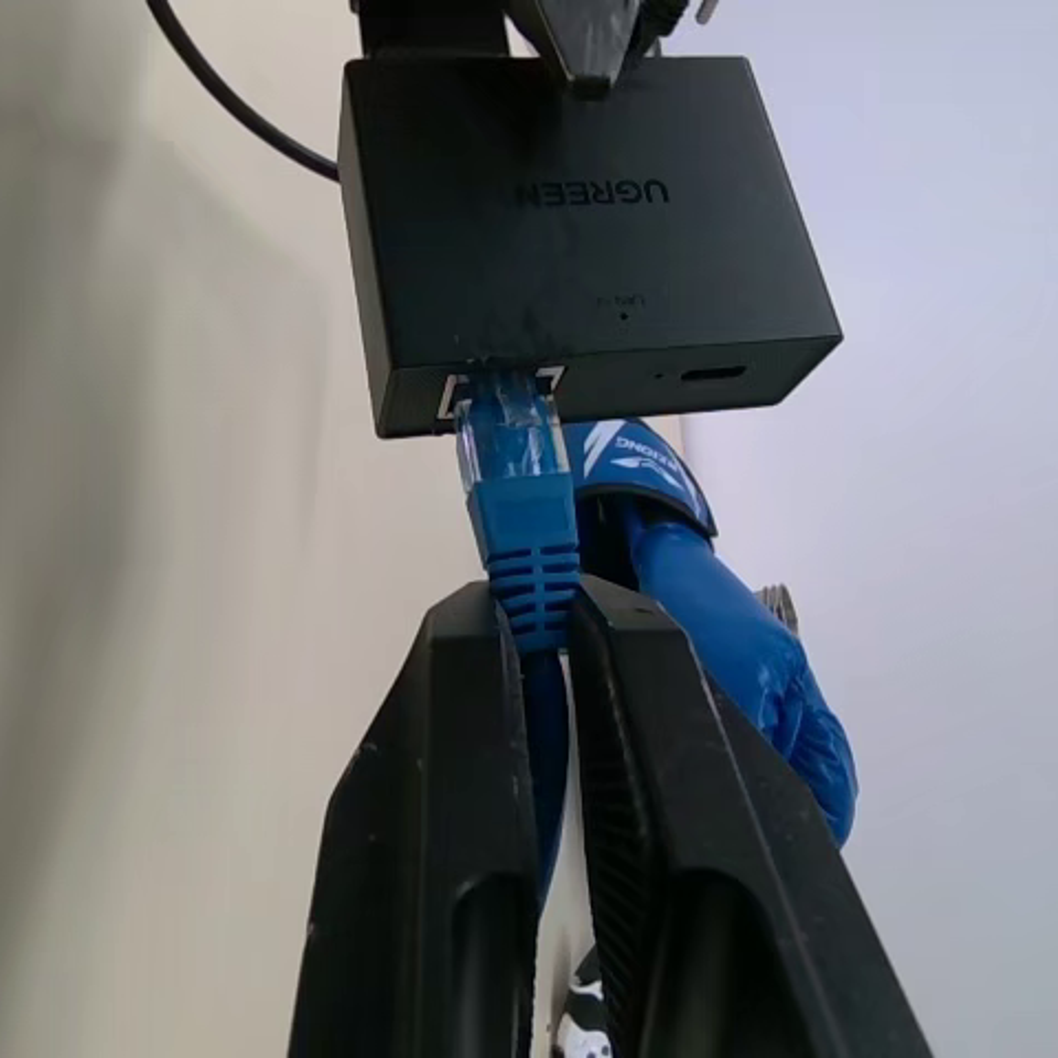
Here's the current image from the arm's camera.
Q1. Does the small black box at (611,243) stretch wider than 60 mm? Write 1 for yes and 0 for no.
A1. 0

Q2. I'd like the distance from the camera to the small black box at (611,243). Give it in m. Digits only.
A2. 0.109

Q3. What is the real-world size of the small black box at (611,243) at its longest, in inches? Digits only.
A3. 2.3

